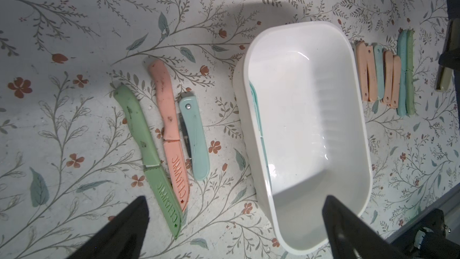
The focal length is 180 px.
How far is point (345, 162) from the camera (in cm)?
27.8
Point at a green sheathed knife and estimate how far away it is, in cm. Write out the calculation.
Location: (124, 96)
Opposite edges: (120, 85), (179, 232)
Size in pixels = sqrt((179 - 120)^2 + (232 - 85)^2) = 158 px
Actual size: about 17.1 cm
Depth = focal length * actual size / size in pixels = 180 * 17.1 / 158 = 19.5 cm
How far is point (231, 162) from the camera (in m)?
0.239
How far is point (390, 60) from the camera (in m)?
0.349
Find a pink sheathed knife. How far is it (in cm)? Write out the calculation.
Location: (158, 71)
Opposite edges: (156, 60), (186, 206)
Size in pixels = sqrt((186 - 156)^2 + (206 - 60)^2) = 149 px
Actual size: about 16.5 cm
Depth = focal length * actual size / size in pixels = 180 * 16.5 / 149 = 19.9 cm
